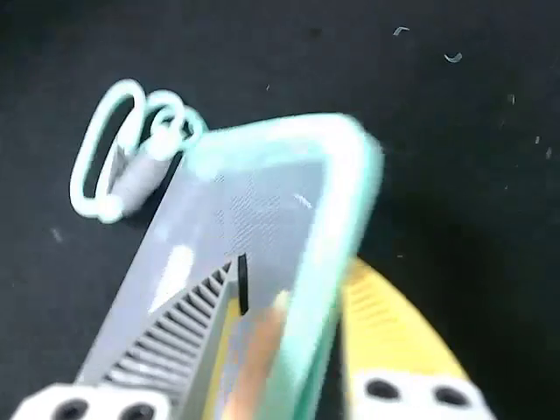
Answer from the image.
Operator: The point at [385, 149] and the point at [83, 70]: which of them is farther from the lens?
Robot: The point at [83, 70].
Operator: The point at [517, 102] and the point at [32, 56]: which of them is farther from the lens?
Robot: The point at [32, 56].
Operator: The point at [529, 343] and the point at [71, 52]: which of them is farther from the lens?
Robot: The point at [71, 52].
Operator: distance from camera to the point at [488, 80]?
Robot: 217 millimetres.
Operator: How far do you reckon the point at [83, 70] is from the point at [517, 102]?
Robot: 256 millimetres.
